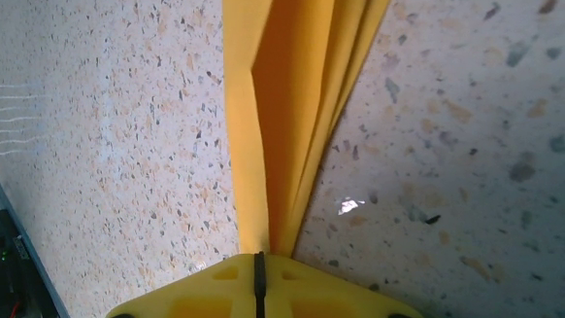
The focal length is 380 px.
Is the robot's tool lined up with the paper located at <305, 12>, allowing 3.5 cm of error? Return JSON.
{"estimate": false}
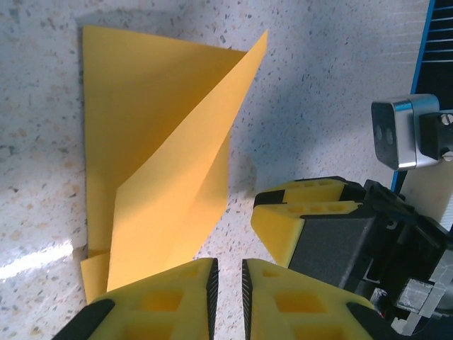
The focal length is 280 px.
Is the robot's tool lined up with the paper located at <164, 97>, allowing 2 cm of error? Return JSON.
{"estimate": false}
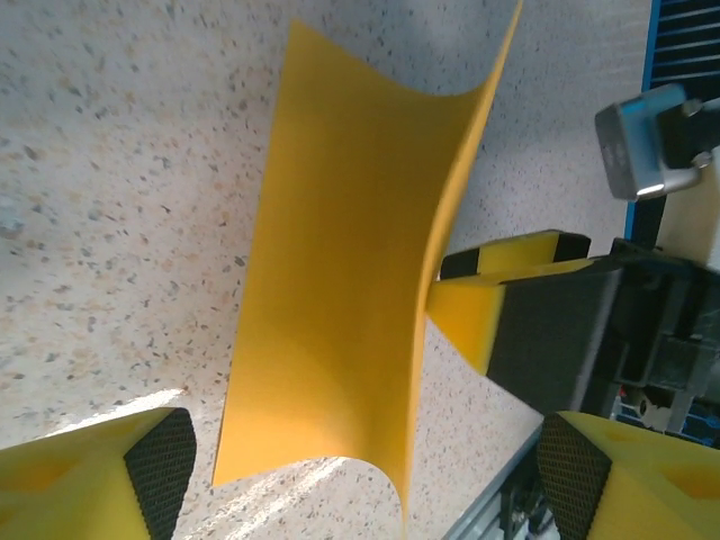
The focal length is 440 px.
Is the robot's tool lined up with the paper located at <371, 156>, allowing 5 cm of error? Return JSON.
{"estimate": true}
